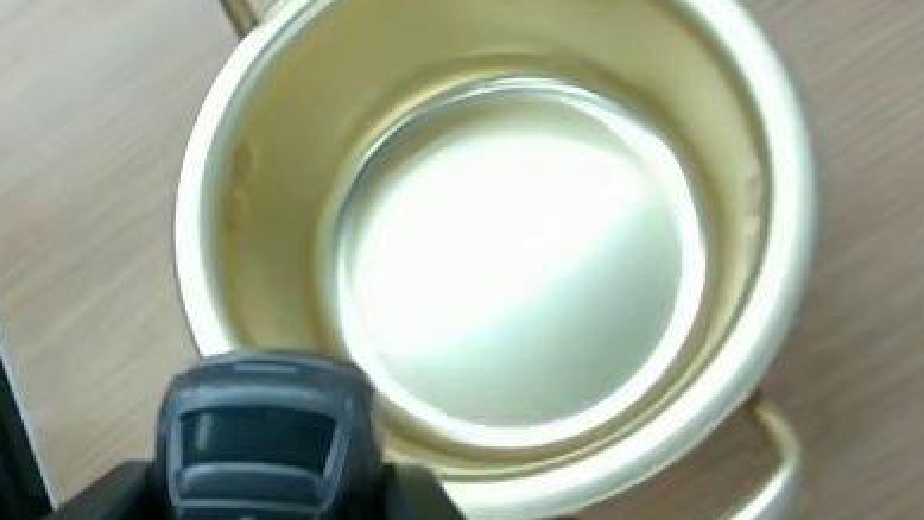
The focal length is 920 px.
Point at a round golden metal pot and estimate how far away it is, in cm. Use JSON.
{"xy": [500, 167], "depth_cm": 30.6}
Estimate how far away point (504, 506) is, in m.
0.218
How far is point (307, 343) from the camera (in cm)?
29.6
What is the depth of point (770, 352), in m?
0.209
